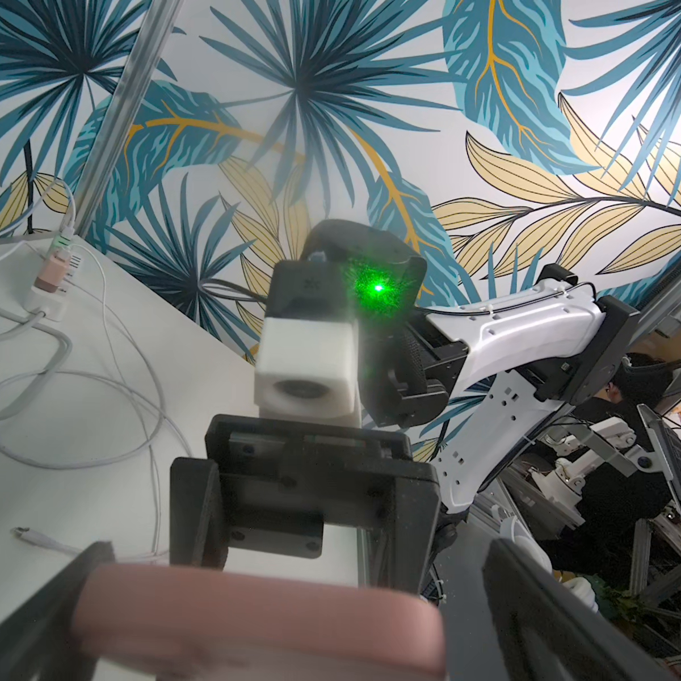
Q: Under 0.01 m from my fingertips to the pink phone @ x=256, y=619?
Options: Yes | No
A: No
